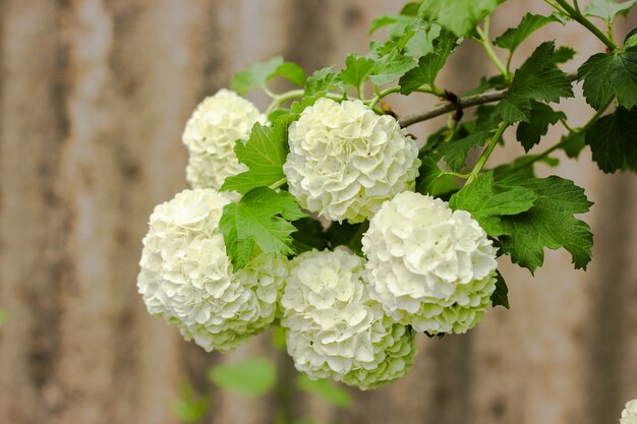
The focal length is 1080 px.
camera-to-brown branch at (463, 105) distance	521 mm
the snowball flower ball at (205, 276) z distance from camera	488 mm
depth to the green leaf at (547, 223)	465 mm
pixel (272, 139) camera range	488 mm
measured depth of pixel (282, 227)	482 mm
3D dist the green leaf at (547, 223) to the snowball flower ball at (205, 276)	153 mm
